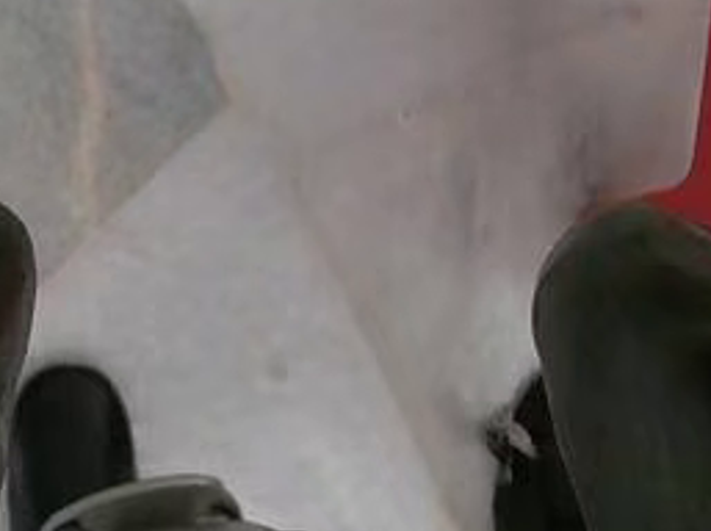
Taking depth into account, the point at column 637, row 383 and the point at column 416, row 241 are 23.8 inches apart.
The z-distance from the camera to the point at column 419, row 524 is 27.3 inches.
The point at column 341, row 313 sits 26.7 inches from the camera.
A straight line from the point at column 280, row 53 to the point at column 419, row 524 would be 11.5 inches long.
